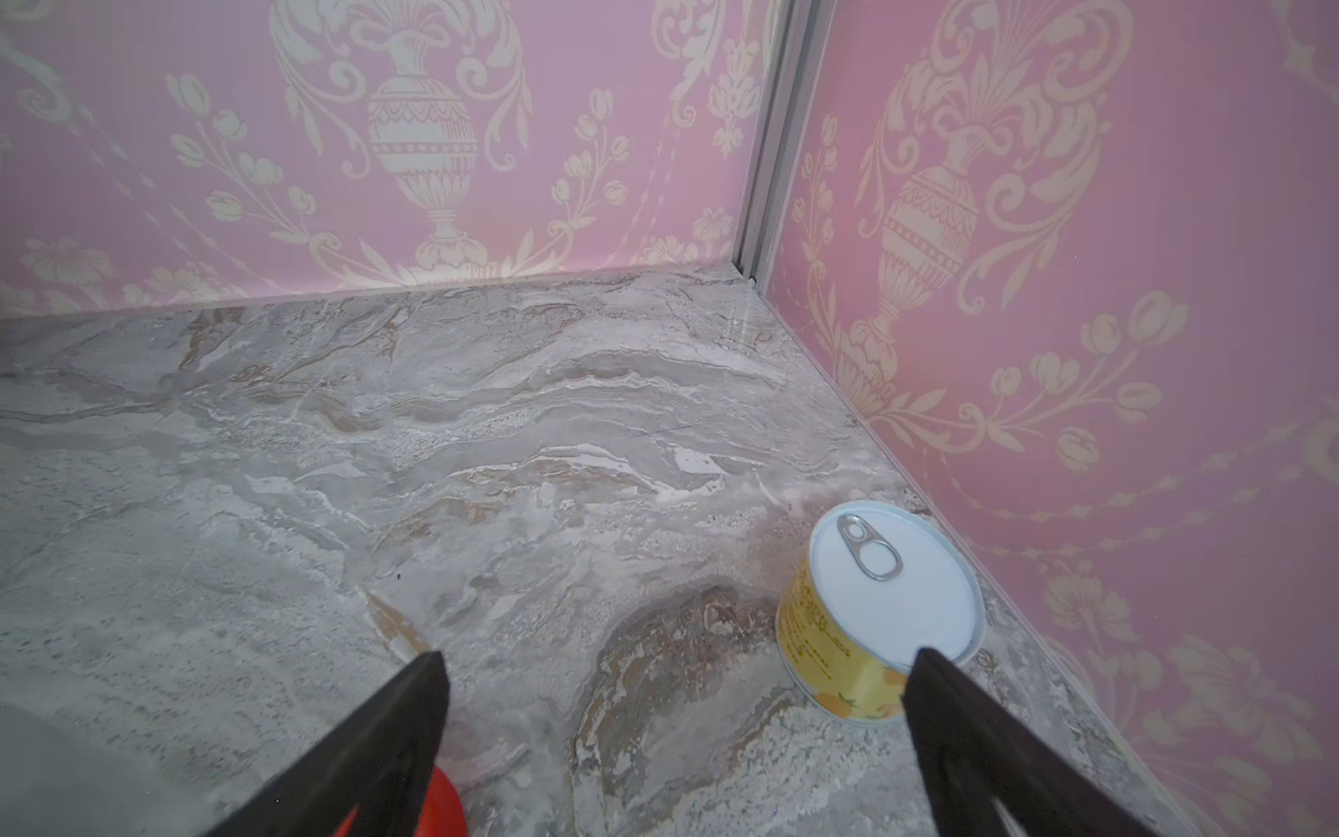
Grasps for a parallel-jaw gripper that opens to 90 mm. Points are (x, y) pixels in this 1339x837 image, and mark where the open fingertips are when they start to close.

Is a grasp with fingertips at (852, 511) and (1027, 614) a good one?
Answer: No

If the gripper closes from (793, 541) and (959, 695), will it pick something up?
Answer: Yes

